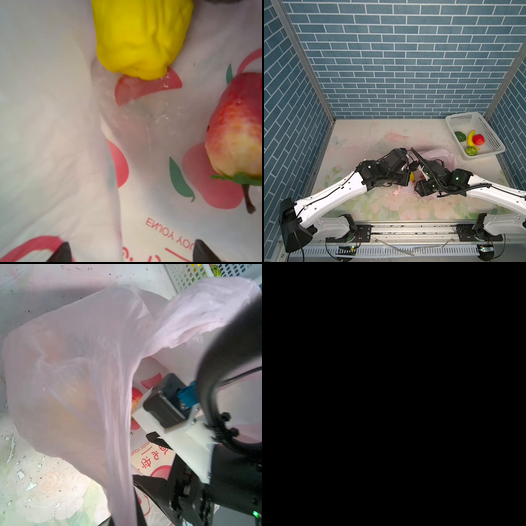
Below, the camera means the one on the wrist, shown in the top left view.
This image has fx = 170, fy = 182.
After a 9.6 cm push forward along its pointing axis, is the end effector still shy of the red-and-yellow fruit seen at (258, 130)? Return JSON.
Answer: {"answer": false}
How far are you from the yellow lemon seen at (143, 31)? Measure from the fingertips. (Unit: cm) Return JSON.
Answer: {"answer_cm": 12.0}
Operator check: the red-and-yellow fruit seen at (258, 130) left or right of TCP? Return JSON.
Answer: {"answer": "right"}
